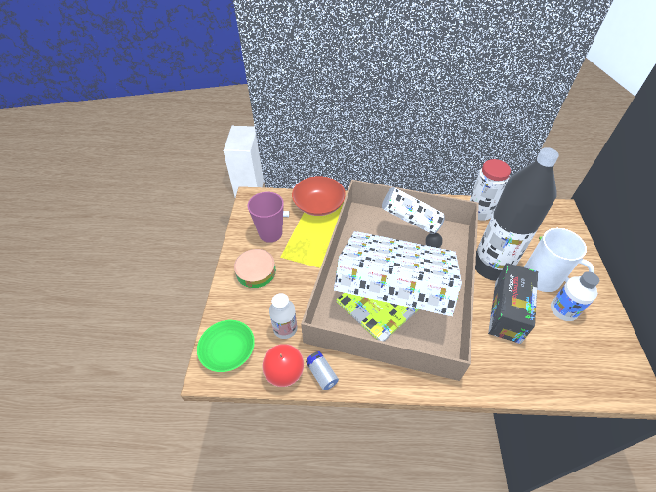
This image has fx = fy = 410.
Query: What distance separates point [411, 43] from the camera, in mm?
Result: 1049
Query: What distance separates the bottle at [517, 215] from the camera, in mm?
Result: 733
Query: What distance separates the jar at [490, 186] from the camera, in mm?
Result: 908
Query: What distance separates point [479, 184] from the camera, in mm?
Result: 928
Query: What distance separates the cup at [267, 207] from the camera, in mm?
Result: 948
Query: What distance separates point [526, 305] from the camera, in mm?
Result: 760
